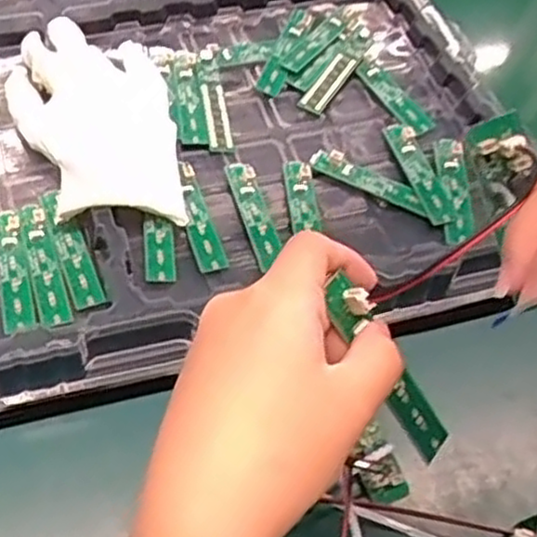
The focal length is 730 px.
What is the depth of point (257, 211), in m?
0.460
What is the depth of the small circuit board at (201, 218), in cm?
45.6
